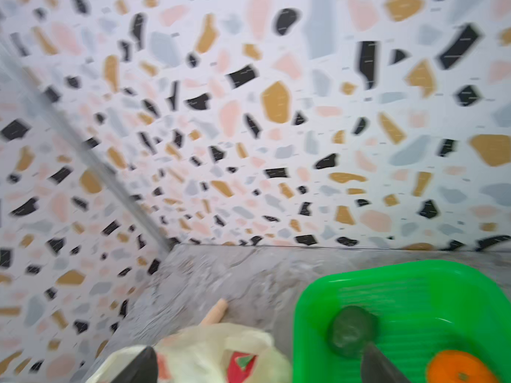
Is the green basket at (439, 306) closer to the image's right edge than to its left edge? -> yes
Moving the green basket at (439, 306) away from the photo's centre by pushing: which side is the pusher on, left or right? -> left
